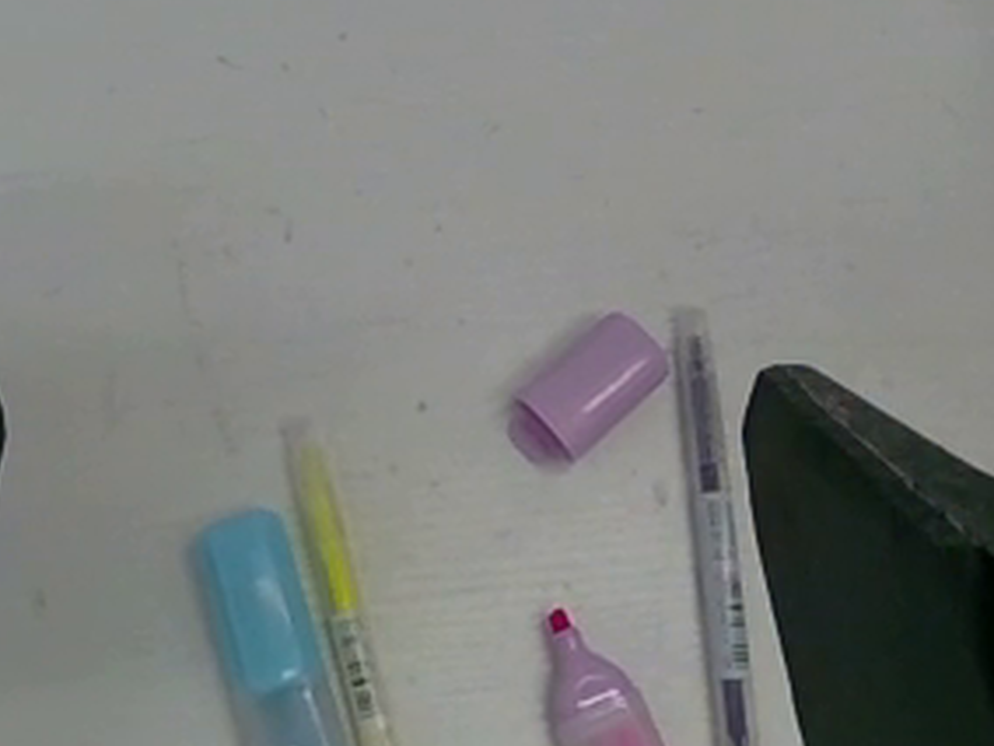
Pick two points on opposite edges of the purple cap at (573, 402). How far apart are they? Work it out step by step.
True size ≈ 4.7 cm
Edges: (523, 450), (649, 333)
Apparent size = sqrt((649 - 523)^2 + (450 - 333)^2) = 172 px
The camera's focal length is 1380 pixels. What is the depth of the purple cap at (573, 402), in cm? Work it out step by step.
Distance from the camera = focal length * true size / apparent size = 1380 * 4.7 / 172 = 37.7 cm
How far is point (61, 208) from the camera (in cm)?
39.5
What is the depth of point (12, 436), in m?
0.370
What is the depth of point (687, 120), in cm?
42.0
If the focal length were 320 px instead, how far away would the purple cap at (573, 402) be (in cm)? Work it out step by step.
Distance from the camera = focal length * true size / apparent size = 320 * 4.7 / 172 = 8.7 cm
